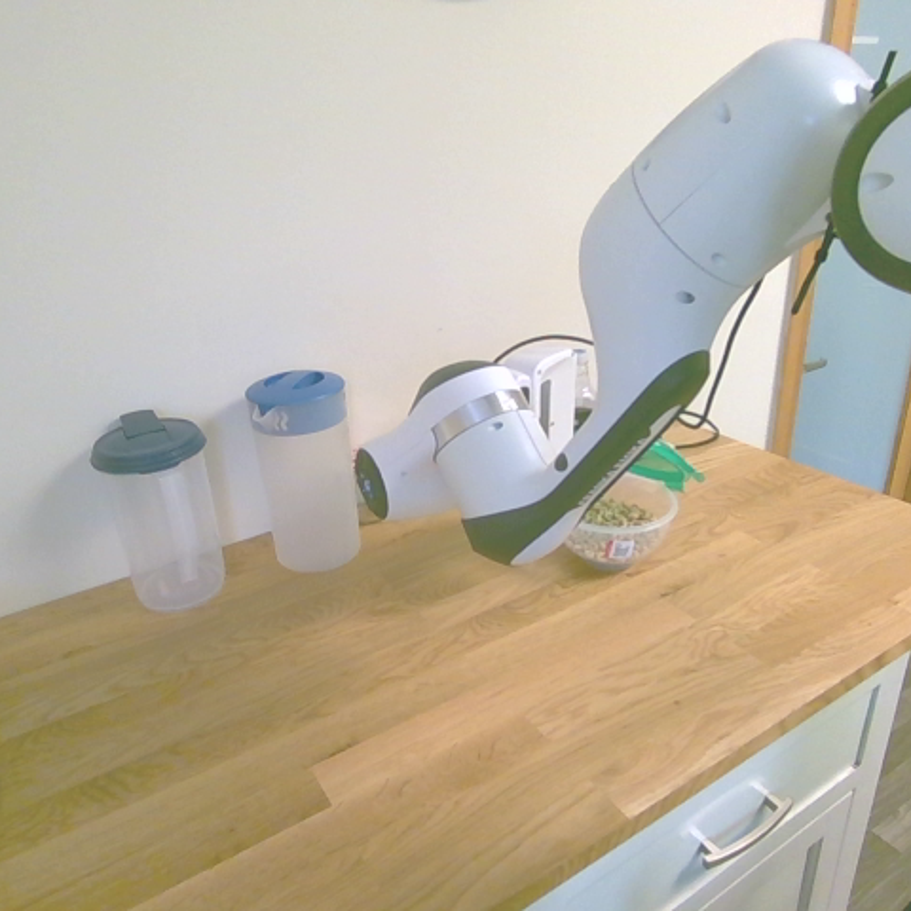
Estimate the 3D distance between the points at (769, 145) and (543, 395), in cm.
40.4
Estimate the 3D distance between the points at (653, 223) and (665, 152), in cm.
3.9
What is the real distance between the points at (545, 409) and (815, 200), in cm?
39.7
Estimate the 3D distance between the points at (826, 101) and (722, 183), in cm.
5.9
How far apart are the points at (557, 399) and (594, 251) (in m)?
0.32
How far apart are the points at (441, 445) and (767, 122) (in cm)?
33.8
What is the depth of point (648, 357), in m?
0.48
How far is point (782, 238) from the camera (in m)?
0.42
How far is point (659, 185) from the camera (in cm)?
43.5
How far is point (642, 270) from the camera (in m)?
0.46
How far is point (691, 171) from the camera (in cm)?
41.9
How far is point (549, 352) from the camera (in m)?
0.77
